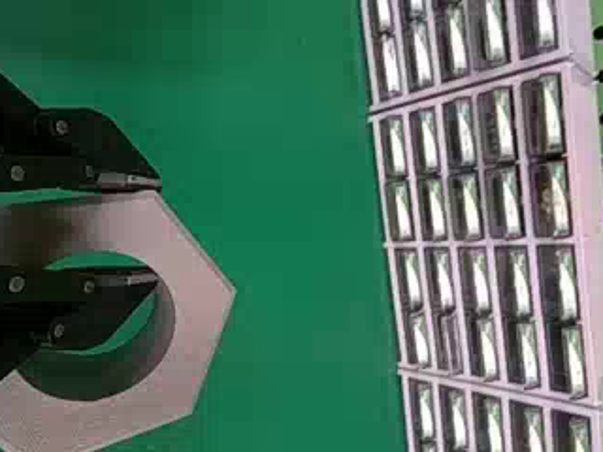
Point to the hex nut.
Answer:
(204, 306)

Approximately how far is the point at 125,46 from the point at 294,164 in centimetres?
18.2

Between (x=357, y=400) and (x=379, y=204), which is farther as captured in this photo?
(x=379, y=204)

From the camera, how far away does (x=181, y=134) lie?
0.33m

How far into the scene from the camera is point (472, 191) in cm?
42.3

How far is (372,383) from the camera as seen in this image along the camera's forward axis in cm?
49.0

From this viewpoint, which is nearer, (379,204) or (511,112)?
(511,112)

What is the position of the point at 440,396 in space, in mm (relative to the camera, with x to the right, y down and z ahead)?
(170, 209, 486)

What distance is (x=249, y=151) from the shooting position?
14.96 inches

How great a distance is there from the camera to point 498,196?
40.7 cm

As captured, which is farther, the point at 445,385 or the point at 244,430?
the point at 445,385

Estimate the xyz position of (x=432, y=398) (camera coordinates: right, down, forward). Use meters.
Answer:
(0.163, 0.214, 0.494)

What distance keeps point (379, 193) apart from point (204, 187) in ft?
0.81

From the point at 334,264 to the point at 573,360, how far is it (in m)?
0.26

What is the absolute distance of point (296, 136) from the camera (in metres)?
0.42

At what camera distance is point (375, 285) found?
50.7 cm

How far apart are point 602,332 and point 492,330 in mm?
120

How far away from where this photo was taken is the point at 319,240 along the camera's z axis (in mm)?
440
